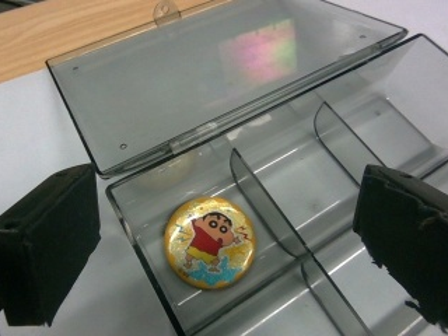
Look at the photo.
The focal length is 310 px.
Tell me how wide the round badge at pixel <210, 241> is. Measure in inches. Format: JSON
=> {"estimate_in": 1.7}
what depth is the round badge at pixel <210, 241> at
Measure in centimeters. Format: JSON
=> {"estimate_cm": 14.7}
